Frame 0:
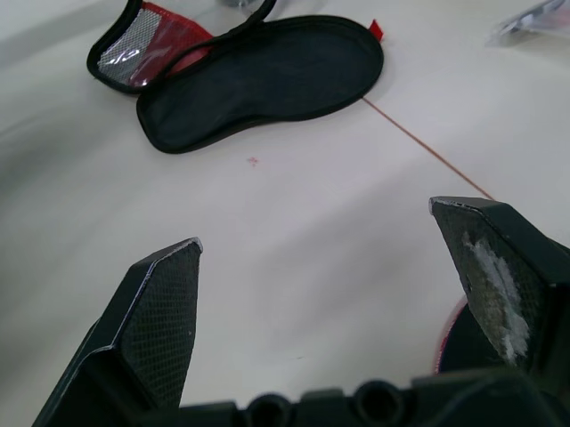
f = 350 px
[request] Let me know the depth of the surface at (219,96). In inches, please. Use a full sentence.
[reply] The estimated depth of the surface at (219,96) from the camera is 13.5 inches.
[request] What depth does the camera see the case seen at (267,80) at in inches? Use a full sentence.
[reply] The z-distance from the camera to the case seen at (267,80) is 13.8 inches.
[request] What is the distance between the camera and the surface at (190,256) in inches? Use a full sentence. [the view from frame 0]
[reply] Measured from the camera, the surface at (190,256) is 3.7 inches away.
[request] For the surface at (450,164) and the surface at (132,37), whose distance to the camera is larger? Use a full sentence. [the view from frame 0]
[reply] Of the two, the surface at (450,164) and the surface at (132,37), the farther is the surface at (132,37).
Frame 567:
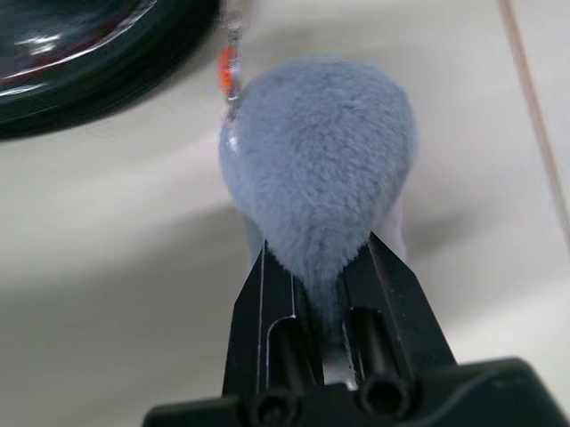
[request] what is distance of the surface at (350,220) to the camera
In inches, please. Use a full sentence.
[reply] From the lens, the surface at (350,220) is about 2.6 inches away.
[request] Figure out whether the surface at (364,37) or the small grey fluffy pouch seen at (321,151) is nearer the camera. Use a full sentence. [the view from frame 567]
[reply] Between the small grey fluffy pouch seen at (321,151) and the surface at (364,37), the one closer to the camera is the small grey fluffy pouch seen at (321,151).
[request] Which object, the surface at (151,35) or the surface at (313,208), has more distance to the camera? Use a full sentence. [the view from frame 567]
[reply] As for the surface at (151,35) and the surface at (313,208), the farther away is the surface at (151,35).
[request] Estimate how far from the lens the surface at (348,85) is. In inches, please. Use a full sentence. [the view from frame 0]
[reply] The distance between the camera and the surface at (348,85) comes out to 13.2 inches.
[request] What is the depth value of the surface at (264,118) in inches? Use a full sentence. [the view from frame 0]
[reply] Seen from the camera, the surface at (264,118) lies at a depth of 12.9 inches.
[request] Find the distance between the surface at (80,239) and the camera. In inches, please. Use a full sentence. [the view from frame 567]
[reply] From the lens, the surface at (80,239) is about 4.5 inches away.
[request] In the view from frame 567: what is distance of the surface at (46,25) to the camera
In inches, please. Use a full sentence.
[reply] The surface at (46,25) appears at a camera distance of 4.0 inches.
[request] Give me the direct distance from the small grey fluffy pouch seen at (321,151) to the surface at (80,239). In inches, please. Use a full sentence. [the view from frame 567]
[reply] Taking depth into account, the small grey fluffy pouch seen at (321,151) and the surface at (80,239) are 3.5 inches apart.
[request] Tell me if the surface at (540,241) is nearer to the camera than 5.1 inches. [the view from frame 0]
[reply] Yes
